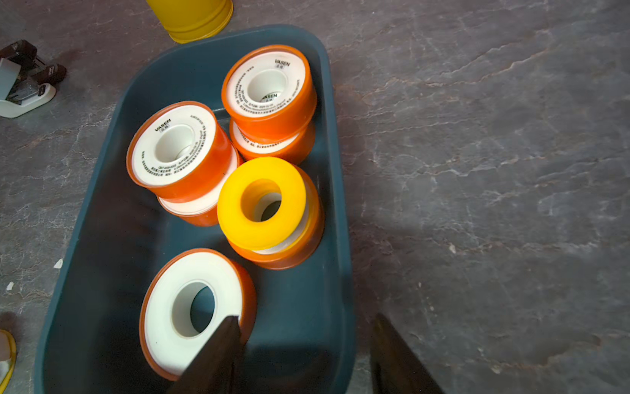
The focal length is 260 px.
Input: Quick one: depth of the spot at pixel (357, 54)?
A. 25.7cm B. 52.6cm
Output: A.
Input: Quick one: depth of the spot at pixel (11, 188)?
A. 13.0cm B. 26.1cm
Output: B.
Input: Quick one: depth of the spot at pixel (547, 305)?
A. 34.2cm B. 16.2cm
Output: B.
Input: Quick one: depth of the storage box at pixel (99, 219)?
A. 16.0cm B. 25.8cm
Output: A.
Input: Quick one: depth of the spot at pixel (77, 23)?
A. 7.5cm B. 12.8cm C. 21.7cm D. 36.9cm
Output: D.
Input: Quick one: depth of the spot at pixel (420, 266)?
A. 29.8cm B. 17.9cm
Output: B.
